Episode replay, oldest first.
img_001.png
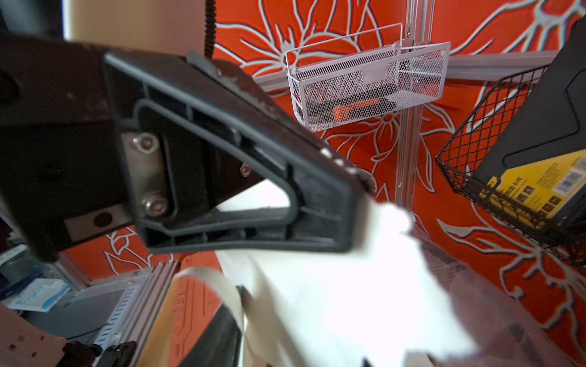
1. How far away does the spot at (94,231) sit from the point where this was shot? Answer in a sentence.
From where the picture was taken, the spot at (94,231) is about 7.8 cm away.
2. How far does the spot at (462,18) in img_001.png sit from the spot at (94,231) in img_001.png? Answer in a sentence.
The distance separating the spot at (94,231) in img_001.png and the spot at (462,18) in img_001.png is roughly 54.7 cm.
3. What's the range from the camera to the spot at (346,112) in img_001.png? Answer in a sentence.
By my estimate, the spot at (346,112) in img_001.png is 35.6 cm from the camera.
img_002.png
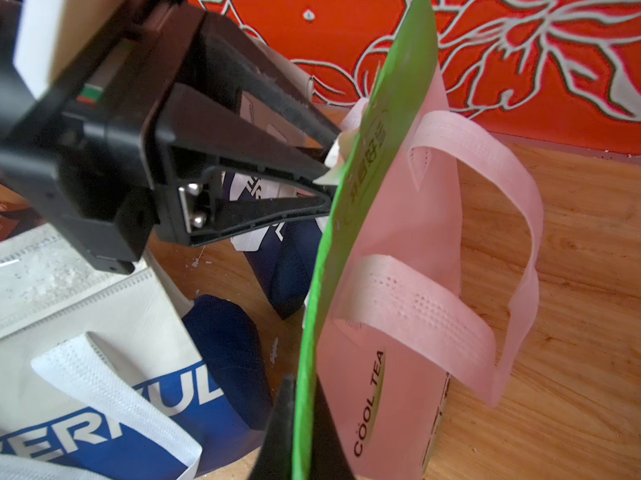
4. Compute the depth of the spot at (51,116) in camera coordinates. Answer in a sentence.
Along the camera's viewing axis, the spot at (51,116) is 7.0 cm out.
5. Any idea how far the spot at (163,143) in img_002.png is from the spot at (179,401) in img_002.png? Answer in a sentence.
The spot at (179,401) in img_002.png lies at a distance from the spot at (163,143) in img_002.png of about 15.5 cm.
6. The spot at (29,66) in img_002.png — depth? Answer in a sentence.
The spot at (29,66) in img_002.png sits 7.4 cm from the camera.
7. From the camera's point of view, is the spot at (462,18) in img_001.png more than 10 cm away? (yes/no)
Yes.
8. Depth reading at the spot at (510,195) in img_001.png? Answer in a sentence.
From the lens, the spot at (510,195) in img_001.png is about 20.5 cm away.
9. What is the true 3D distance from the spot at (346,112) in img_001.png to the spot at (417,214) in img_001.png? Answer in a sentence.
As the crow flies, the spot at (346,112) in img_001.png to the spot at (417,214) in img_001.png is 42.5 cm.
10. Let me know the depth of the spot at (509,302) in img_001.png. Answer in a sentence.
By my estimate, the spot at (509,302) in img_001.png is 15.3 cm from the camera.
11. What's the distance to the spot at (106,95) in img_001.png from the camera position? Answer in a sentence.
Along the camera's viewing axis, the spot at (106,95) in img_001.png is 6.3 cm out.
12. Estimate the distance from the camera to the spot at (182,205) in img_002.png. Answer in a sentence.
The spot at (182,205) in img_002.png lies at roughly 10.1 cm from the camera.
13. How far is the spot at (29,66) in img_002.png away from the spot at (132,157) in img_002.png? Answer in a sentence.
The spot at (29,66) in img_002.png and the spot at (132,157) in img_002.png sit about 4.3 cm from each other.
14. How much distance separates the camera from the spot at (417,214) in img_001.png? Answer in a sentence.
The spot at (417,214) in img_001.png has a depth from the camera of 60.1 cm.
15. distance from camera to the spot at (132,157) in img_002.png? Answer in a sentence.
The range from the camera to the spot at (132,157) in img_002.png is 7.5 cm.
